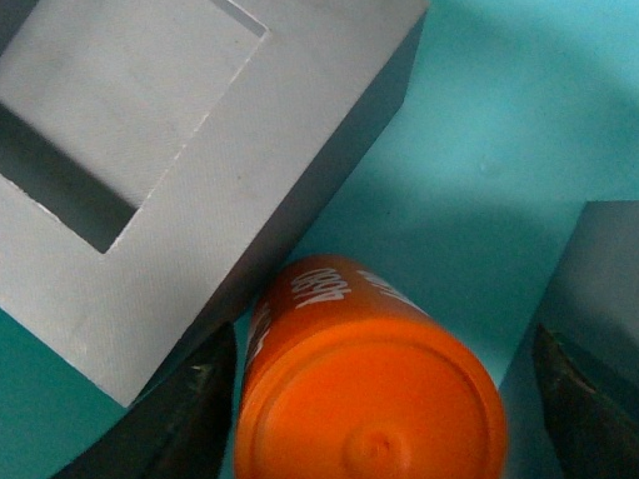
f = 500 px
Prompt: In this picture, how far from the camera is the spot at (x=453, y=124) in millimeters? Answer in JSON.
Response: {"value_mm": 152}

Prompt: Find the depth of the cylinder at (x=365, y=398). [millimeters] Answer in JSON.
Response: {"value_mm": 73}

Prompt: Give me the range from the camera to the square-recess cube at (x=123, y=130). [millimeters] Answer in JSON.
Response: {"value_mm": 100}

